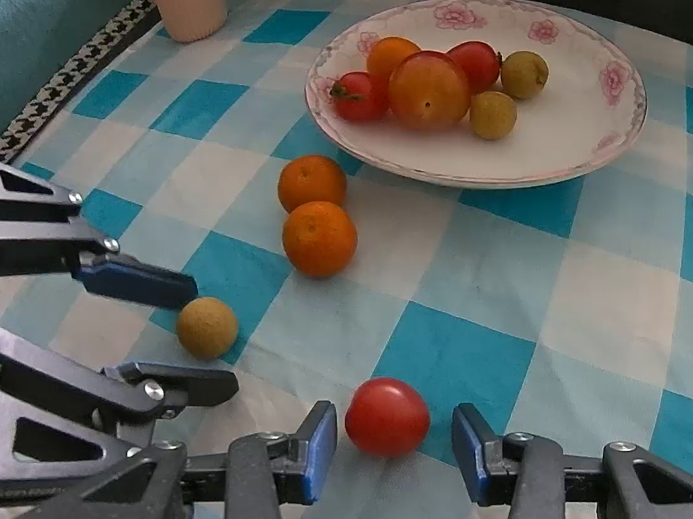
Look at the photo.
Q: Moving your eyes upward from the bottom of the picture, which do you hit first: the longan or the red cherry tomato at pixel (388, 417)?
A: The red cherry tomato.
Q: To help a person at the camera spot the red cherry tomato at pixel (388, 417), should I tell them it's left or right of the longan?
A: Right.
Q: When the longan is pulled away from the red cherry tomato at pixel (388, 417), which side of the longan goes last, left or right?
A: Right.
